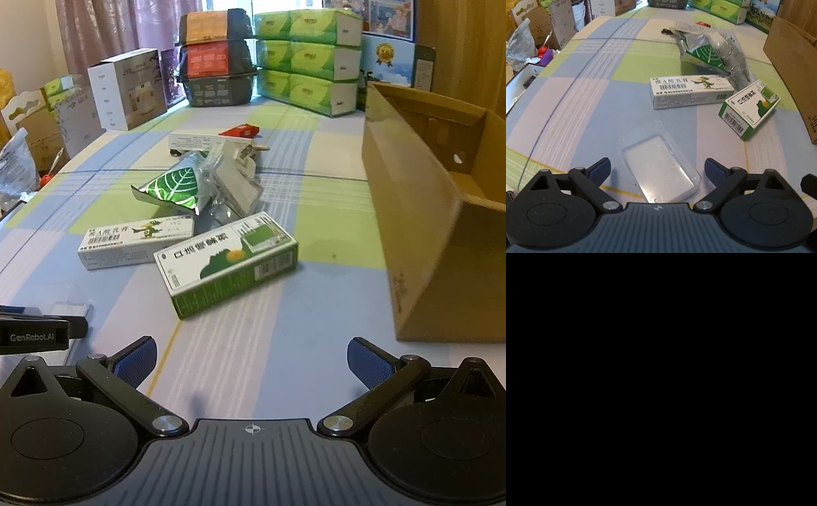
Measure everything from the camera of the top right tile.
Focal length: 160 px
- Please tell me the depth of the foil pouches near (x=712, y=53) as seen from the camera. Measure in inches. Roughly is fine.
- 10 in
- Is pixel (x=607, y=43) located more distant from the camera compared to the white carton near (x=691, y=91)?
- yes
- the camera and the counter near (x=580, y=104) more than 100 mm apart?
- yes
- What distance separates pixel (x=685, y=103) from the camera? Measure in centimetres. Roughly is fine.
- 22 cm
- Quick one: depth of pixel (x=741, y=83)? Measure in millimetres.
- 247 mm
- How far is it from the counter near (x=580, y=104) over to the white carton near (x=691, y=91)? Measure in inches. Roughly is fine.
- 7 in
